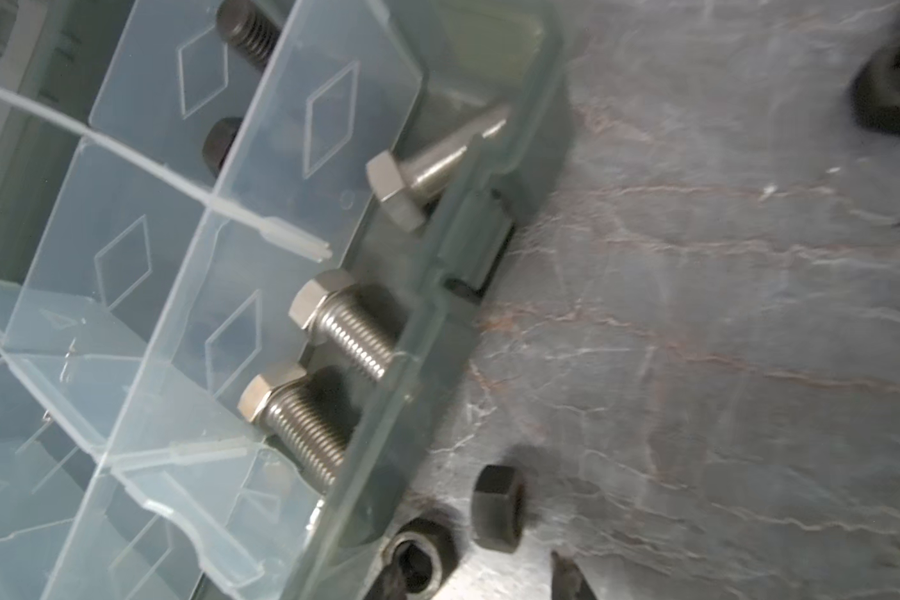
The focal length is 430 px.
Suppose each object is pasted where the other one was. Is the black screw at <249, 32> now to the right or left of the black hex nut at <496, 508>? Right.
Which way do you tap the black hex nut at <496, 508>, left or right in this view, to close the gap between it and the silver screw at <326, 310>? Left.
If the image were displayed upside down on a monitor, which of the black hex nut at <496, 508> or the black screw at <249, 32> would a viewer see further down the screen? The black screw.
